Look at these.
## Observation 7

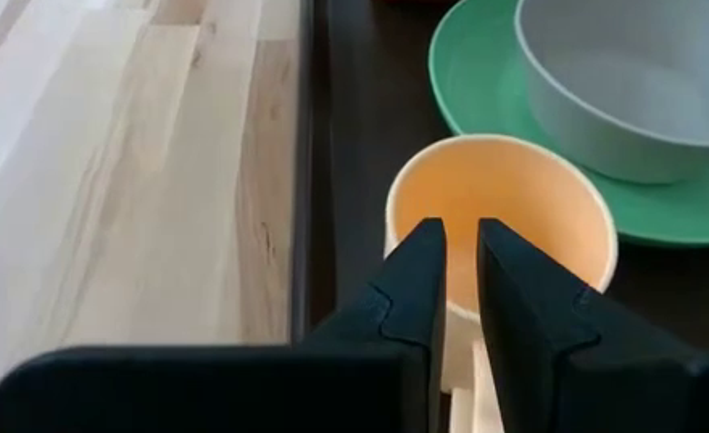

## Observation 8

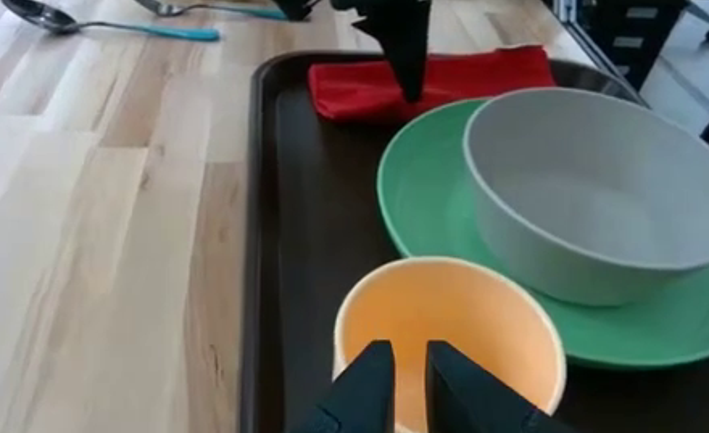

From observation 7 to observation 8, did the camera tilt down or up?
up
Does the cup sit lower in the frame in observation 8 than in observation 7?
yes
